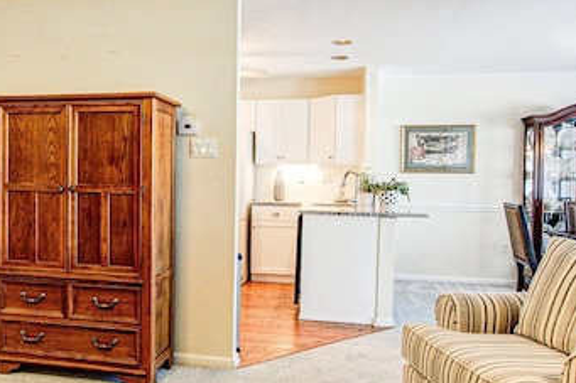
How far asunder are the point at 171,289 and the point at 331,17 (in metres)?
2.33

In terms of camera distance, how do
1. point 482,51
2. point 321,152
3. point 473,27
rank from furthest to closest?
1. point 321,152
2. point 482,51
3. point 473,27

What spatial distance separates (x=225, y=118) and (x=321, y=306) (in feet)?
6.47

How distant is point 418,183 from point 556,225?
141 centimetres

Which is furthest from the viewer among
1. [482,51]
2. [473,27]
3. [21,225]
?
[482,51]

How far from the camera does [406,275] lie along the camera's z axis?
6.74m

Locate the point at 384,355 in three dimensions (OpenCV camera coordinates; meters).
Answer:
(0.61, 1.07, 3.84)

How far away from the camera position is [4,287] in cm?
300

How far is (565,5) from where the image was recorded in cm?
406

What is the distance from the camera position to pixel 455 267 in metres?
6.68

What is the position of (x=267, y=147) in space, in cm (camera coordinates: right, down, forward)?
(-25, -51, 649)

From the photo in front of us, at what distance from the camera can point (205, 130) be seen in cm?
342

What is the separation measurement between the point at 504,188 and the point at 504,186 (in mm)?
21

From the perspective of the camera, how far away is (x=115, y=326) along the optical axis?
296 cm

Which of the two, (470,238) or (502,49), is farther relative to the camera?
(470,238)

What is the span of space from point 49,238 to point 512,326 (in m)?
2.35

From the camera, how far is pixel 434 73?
6.43 meters

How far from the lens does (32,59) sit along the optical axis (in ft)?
11.4

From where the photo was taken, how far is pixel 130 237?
9.61ft

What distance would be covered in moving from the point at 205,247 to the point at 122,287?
636 mm

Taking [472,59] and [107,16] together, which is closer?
[107,16]

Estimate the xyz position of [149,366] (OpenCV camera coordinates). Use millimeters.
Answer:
(-746, 940, 2953)
